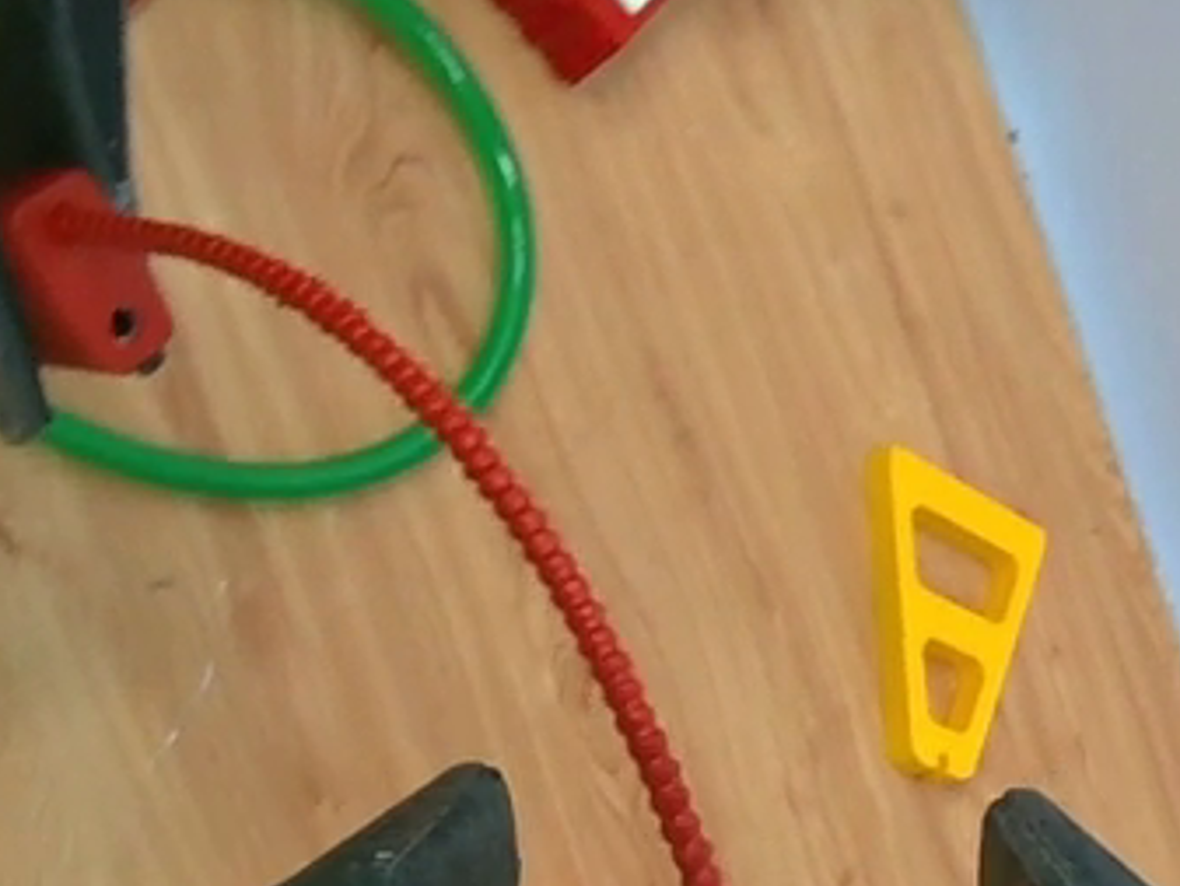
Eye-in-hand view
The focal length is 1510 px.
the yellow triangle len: 12.2 centimeters
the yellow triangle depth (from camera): 60.2 centimeters
